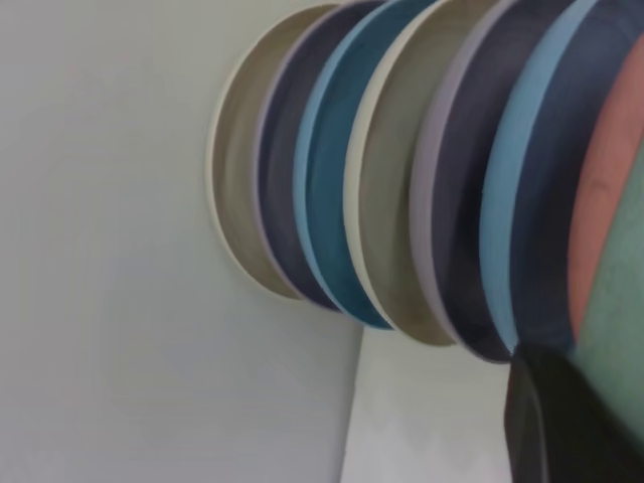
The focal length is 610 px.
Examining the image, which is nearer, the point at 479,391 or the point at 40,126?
the point at 40,126

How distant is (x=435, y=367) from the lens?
46.3 cm

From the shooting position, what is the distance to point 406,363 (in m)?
0.48

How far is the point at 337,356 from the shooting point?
19.09 inches

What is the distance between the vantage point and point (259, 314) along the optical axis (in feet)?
1.38

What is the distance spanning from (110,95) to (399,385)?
29.5cm

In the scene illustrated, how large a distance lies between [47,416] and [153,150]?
15.5 centimetres

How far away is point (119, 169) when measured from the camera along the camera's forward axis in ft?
1.10

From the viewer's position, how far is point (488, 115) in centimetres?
26.5

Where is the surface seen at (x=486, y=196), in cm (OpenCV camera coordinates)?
(6.4, -2.1, 25.1)

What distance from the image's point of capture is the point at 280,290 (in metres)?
0.41

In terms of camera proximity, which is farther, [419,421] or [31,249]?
[419,421]

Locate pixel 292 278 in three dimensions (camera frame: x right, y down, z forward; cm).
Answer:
(-2.2, 1.7, 36.2)

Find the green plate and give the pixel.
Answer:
(619,331)

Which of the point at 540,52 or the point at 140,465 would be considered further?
the point at 140,465

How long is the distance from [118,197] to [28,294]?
6.7 centimetres

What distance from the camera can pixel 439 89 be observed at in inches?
10.76

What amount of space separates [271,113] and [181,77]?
66mm
